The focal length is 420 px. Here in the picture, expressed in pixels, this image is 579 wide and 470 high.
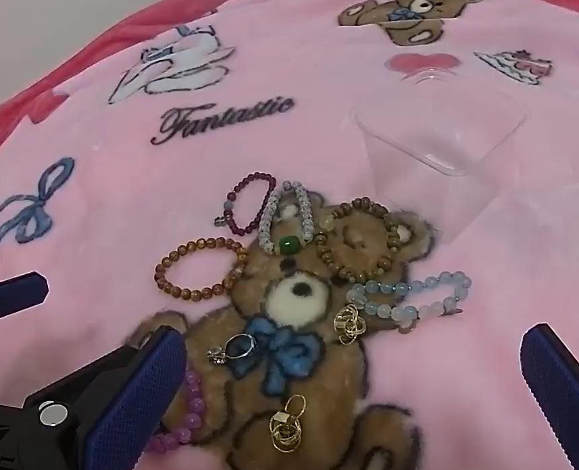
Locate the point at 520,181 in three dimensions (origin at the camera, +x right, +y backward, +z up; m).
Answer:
(0.174, -0.279, 0.040)

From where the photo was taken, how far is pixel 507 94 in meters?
0.360

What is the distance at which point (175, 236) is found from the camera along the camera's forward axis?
330mm

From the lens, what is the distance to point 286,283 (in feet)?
0.889

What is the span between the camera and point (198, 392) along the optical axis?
0.744 feet

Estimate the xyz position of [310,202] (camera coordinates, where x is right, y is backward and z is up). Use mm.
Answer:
(16, -326, 26)

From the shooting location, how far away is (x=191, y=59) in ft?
1.791

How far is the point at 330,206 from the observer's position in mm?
318

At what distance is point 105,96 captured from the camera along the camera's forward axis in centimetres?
54.9

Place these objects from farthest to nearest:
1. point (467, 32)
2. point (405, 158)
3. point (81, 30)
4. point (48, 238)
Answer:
point (81, 30)
point (467, 32)
point (48, 238)
point (405, 158)

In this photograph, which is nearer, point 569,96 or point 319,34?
point 569,96

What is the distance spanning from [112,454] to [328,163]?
309mm

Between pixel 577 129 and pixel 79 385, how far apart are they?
0.401 meters

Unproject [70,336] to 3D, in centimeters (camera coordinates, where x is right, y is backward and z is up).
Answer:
(-16.7, -27.6, -7.7)

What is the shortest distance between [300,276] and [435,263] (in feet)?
0.289

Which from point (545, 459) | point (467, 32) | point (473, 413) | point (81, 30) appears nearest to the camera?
point (545, 459)

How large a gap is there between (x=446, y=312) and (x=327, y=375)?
77 millimetres

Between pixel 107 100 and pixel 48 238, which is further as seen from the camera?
pixel 107 100

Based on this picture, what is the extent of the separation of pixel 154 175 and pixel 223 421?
26.5 centimetres

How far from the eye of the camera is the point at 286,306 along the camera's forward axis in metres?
0.258

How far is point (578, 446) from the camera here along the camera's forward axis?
64 millimetres

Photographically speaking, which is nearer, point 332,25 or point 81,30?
point 332,25

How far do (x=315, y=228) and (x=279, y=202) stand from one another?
1.78 inches
